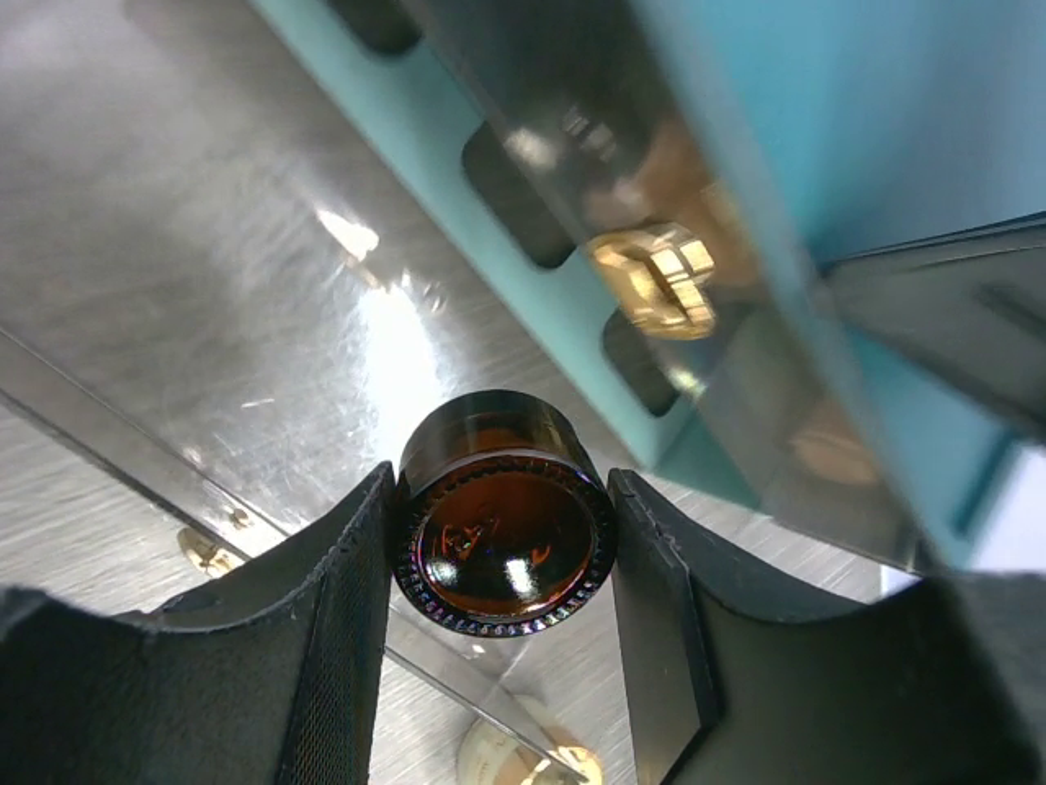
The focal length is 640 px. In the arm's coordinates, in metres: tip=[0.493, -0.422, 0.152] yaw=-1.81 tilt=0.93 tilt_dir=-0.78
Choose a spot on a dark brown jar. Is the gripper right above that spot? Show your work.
Dark brown jar: at (507, 535)
Where the gripper would land: (510, 474)
Gap right in the image ≈ -0.013 m
Gap up in the image ≈ -0.007 m
Image right, in the arm's axes = (cos(yaw), sin(yaw)) = (cos(-1.81), sin(-1.81)) = (-0.237, -0.972)
Image up, in the arm's axes = (-sin(yaw), cos(yaw)) = (0.972, -0.237)
Move = gap right × image right + gap up × image up = -0.013 × (-0.237, -0.972) + (-0.007) × (0.972, -0.237) = (-0.004, 0.014) m
New position = tip + move = (0.493, -0.422) + (-0.004, 0.014) = (0.489, -0.408) m
Distance to move = √((-0.004)² + 0.014²) = 0.015 m
Lined up (within 0.02 m)? 0.015 < 0.02, so yes
